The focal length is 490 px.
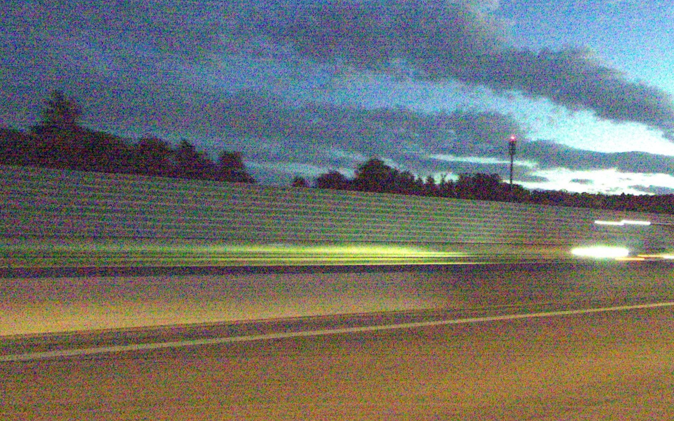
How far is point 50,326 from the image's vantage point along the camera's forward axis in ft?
24.7

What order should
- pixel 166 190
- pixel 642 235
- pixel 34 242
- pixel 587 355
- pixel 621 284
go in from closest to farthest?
pixel 587 355
pixel 621 284
pixel 34 242
pixel 166 190
pixel 642 235

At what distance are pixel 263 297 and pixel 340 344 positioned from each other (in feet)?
7.31

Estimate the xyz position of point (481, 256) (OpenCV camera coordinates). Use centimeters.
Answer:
(1016, 310, 3323)

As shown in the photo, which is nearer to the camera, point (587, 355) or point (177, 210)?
point (587, 355)

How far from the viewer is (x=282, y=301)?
8.97m

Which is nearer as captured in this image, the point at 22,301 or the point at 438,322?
the point at 22,301

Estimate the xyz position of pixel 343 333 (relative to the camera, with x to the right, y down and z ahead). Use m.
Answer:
(0.11, 1.94, 7.93)

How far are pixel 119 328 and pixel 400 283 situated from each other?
16.8 ft

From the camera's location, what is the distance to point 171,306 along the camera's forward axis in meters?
8.22

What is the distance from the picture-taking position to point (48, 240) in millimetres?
24551

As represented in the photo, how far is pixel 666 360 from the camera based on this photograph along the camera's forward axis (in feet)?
19.3

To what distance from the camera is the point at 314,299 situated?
9210 mm

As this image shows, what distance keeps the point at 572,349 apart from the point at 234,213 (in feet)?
76.6

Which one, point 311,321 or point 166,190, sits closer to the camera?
point 311,321

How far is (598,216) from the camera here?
4044cm

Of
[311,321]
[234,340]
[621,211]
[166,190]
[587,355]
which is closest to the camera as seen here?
[587,355]

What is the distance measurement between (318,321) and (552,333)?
13.6 feet

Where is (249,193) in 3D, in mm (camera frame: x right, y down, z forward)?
(-4844, -871, 28450)

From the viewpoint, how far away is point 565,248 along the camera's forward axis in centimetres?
3836

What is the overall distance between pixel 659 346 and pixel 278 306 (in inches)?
249

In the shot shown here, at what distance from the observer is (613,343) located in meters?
7.03

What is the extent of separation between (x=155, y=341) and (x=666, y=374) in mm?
6968
